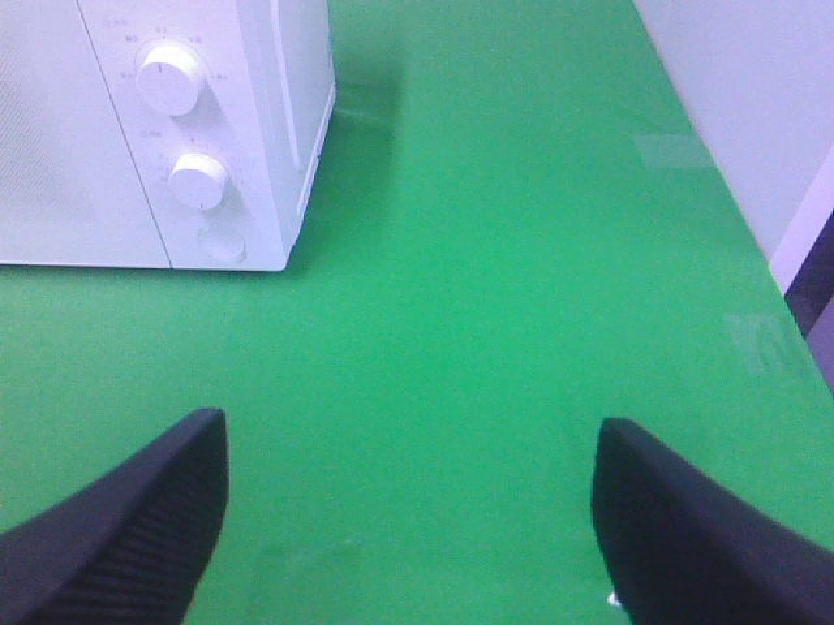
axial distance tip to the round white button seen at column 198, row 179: 332 mm
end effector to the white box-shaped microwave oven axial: 334 mm
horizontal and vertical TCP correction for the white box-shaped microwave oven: left 156 mm; up 21 mm
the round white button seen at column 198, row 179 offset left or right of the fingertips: left 138 mm
